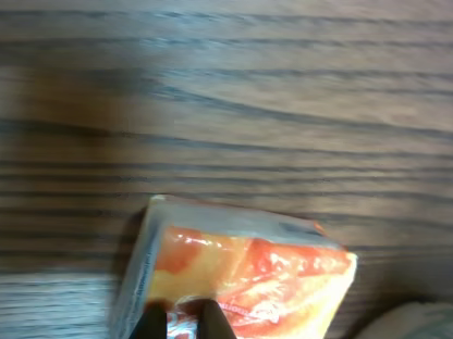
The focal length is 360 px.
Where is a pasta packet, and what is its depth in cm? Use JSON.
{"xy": [251, 259], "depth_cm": 9.5}
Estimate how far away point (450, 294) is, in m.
0.137
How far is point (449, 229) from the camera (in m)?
0.128
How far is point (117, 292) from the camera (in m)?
0.108
